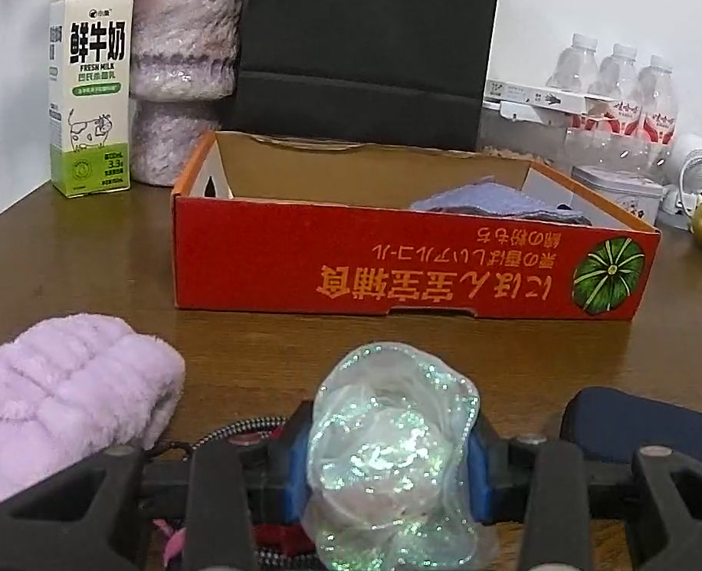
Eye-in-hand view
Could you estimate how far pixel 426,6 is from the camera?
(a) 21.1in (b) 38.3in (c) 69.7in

(a) 21.1in

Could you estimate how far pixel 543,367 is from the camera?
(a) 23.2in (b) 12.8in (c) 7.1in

(b) 12.8in

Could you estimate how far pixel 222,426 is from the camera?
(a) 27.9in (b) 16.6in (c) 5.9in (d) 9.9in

(d) 9.9in

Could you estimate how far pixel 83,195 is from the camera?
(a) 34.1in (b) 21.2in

(b) 21.2in

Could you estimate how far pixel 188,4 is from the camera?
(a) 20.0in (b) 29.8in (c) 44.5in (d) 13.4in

(a) 20.0in

